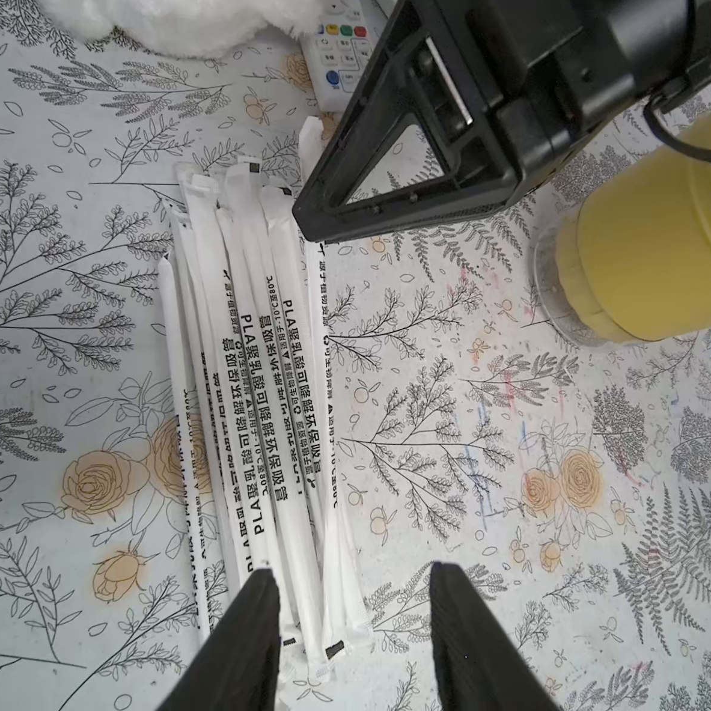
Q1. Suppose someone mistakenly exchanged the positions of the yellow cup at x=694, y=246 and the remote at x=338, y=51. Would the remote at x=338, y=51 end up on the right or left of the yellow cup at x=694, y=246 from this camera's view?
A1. right

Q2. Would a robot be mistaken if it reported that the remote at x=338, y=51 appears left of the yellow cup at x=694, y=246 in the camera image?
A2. no

